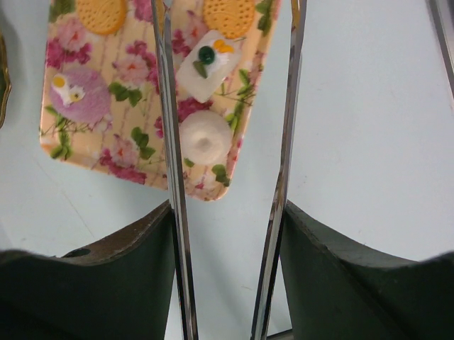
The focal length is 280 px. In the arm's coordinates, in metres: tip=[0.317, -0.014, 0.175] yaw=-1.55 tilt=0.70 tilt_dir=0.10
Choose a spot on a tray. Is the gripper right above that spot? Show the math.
Tray: at (120, 145)
Going straight down, the gripper lands at: (240, 159)
Offset right in the image ≈ -0.132 m
Offset up in the image ≈ 0.017 m
Image right, in the arm's axes = (cos(yaw), sin(yaw)) = (cos(-1.55), sin(-1.55)) = (0.021, -1.000)
Image up, in the arm's axes = (-sin(yaw), cos(yaw)) = (1.000, 0.021)
Move = offset right · image right + offset up · image up = -0.132 · (0.021, -1.000) + 0.017 · (1.000, 0.021) = (0.014, 0.132) m
Goal = tip + move = (0.317, -0.014) + (0.014, 0.132) = (0.331, 0.118) m
Distance to move = √(0.014² + 0.132²) = 0.133 m
Lined up (within 0.02 m)? 0.133 ≥ 0.02, so no
